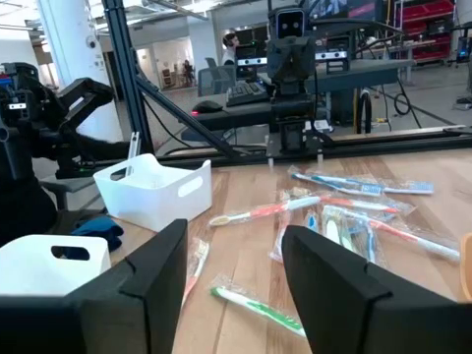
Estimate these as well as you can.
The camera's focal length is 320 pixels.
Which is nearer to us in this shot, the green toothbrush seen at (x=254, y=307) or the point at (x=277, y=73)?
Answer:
the green toothbrush seen at (x=254, y=307)
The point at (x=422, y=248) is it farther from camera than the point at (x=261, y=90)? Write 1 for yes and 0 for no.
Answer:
0
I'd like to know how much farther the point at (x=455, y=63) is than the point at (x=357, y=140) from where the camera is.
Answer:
172.1 inches
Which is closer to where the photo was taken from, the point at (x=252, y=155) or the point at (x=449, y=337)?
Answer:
the point at (x=449, y=337)
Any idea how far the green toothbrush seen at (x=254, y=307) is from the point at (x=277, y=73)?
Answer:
14.3 inches
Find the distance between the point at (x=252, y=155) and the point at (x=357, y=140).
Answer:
9.9 inches
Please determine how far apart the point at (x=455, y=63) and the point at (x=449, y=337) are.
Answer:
248.6 inches
